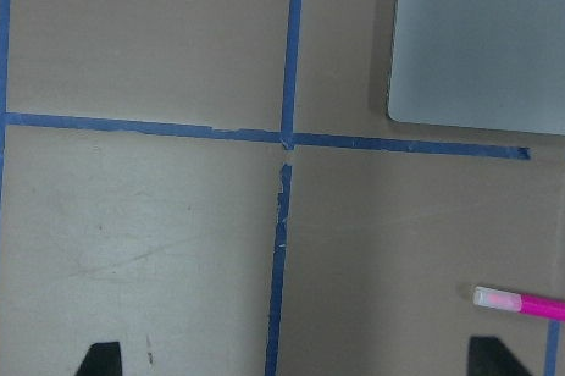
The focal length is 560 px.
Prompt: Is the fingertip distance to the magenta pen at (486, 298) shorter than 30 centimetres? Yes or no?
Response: No

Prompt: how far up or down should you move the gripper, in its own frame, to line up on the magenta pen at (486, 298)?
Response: Down 10.2 centimetres

